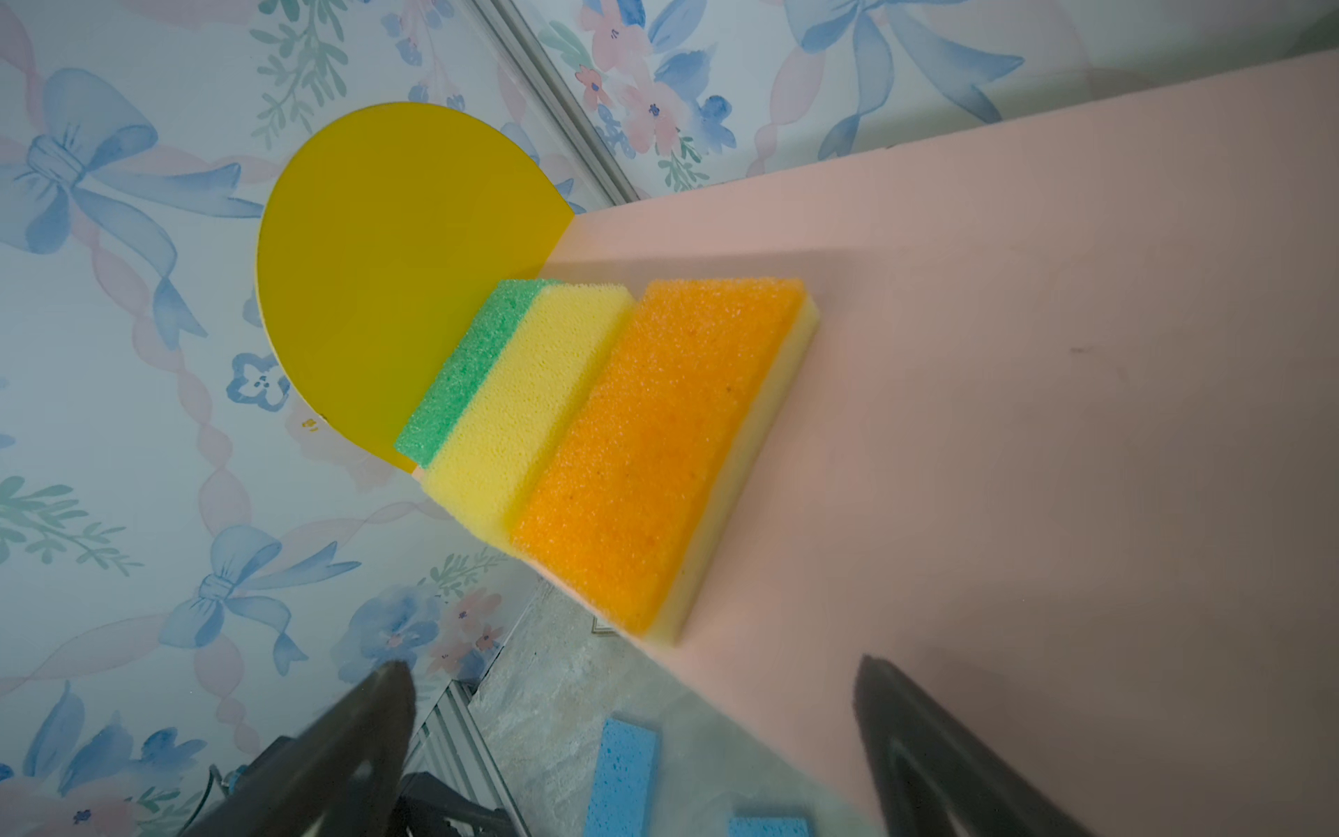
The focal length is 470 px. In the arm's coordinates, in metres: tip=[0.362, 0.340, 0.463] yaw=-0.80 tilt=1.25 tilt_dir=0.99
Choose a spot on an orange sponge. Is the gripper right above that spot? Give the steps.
Orange sponge: pixel (621, 521)
Where the gripper would land: (716, 722)
Offset right in the picture ~ -0.016 m
Offset up in the picture ~ 0.049 m
Picture right, in the arm's axes = (cos(yaw), sin(yaw)) = (cos(-0.80), sin(-0.80)) = (0.697, -0.717)
Picture up, in the arm's axes = (-sin(yaw), cos(yaw)) = (0.717, 0.697)
Move = offset right * picture right + offset up * picture up = -0.016 * (0.697, -0.717) + 0.049 * (0.717, 0.697) = (0.024, 0.046) m
Goal = tip + move = (0.362, 0.340) + (0.024, 0.046) = (0.386, 0.386) m
Length of the move = sqrt(0.024**2 + 0.046**2) = 0.052 m
Lined up (within 0.02 m)? 0.052 >= 0.02, so no
